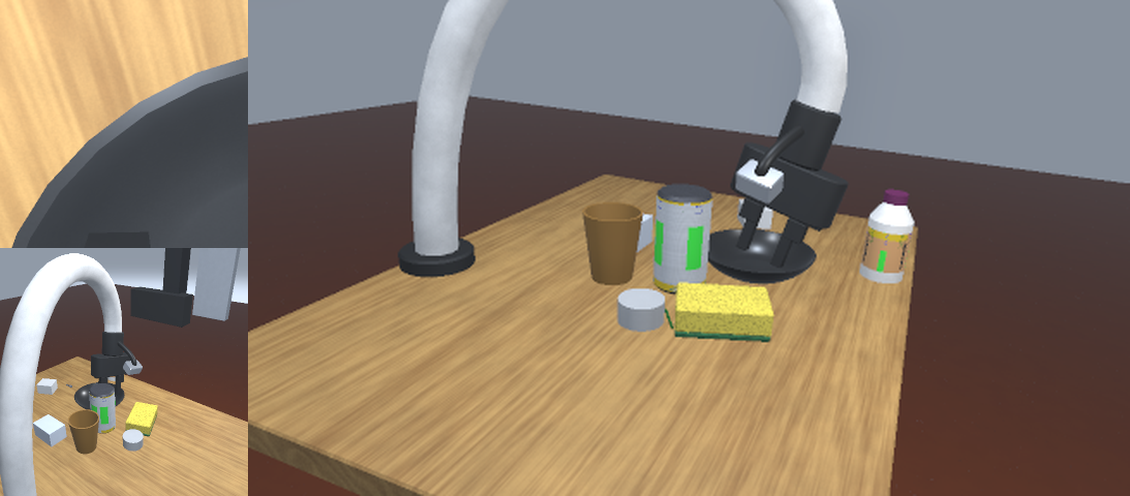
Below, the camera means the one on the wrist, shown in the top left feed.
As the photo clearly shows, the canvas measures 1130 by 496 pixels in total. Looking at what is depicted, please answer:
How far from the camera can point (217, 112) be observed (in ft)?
0.429

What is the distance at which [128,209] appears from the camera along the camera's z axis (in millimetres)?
147

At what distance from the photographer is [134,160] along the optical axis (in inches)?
5.26

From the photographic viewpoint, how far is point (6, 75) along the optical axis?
5.68 inches

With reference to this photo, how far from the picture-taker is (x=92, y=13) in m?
0.140

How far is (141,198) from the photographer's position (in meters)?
0.147
